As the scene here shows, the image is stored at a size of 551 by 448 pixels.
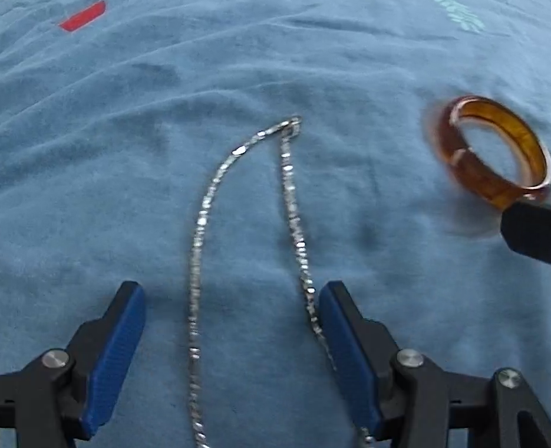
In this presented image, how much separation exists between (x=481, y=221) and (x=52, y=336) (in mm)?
186

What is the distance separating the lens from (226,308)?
12.3 centimetres

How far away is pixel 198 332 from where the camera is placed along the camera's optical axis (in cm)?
11.8

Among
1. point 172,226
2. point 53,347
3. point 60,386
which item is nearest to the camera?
point 60,386

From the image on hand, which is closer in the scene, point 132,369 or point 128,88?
point 132,369

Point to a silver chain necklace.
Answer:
(197, 244)

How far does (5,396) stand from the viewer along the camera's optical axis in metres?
0.059

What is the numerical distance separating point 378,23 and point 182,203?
0.671 feet

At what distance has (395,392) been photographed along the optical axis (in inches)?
2.94

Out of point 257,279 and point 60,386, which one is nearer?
point 60,386

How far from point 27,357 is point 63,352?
5.4 centimetres

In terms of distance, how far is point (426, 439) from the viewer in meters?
0.056

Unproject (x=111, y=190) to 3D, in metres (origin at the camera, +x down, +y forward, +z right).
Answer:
(-0.014, 0.145, -0.071)

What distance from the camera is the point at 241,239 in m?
0.137

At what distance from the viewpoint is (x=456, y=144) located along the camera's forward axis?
162 mm

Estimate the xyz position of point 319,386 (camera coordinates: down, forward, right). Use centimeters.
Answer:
(5.4, 11.2, 1.6)

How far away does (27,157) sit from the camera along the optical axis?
0.494ft

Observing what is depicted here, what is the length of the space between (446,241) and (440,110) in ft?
0.269
